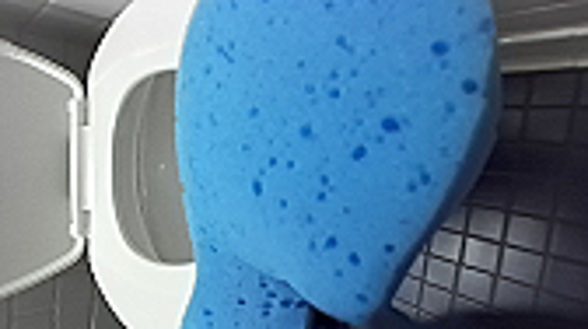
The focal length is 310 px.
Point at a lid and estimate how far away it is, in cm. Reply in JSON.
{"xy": [40, 92], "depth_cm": 44.5}
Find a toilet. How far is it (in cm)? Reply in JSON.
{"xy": [89, 187], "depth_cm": 45.7}
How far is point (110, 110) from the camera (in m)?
0.430
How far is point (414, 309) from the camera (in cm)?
54.9
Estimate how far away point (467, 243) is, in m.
0.495
